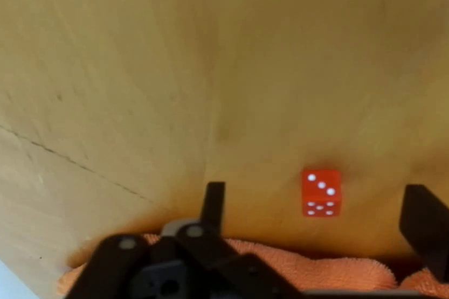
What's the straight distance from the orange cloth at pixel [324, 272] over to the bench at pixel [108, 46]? approximately 0.163 m
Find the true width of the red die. approximately 0.017 m
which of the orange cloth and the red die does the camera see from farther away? the orange cloth
